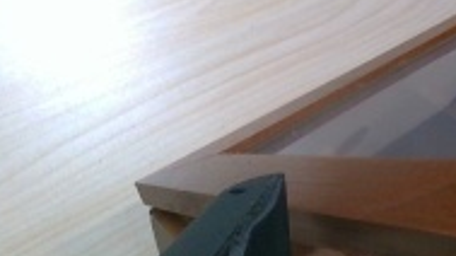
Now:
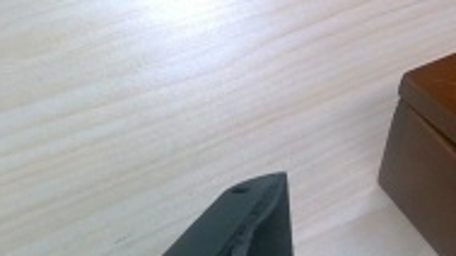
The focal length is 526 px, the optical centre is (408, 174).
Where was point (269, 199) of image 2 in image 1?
on the gripper
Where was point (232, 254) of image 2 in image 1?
on the gripper
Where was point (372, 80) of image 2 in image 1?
hidden
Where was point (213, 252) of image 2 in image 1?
on the gripper
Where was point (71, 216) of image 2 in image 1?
out of view
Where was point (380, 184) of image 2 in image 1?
out of view
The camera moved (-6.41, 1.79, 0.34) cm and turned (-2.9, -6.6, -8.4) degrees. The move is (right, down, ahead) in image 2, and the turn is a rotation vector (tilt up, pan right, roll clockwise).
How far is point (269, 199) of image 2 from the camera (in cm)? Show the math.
Match in image 1: it moves with the camera, so can't triangulate
Depth ≈ 8.6 cm
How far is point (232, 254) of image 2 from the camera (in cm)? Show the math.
Match in image 1: it moves with the camera, so can't triangulate
Depth ≈ 7.2 cm
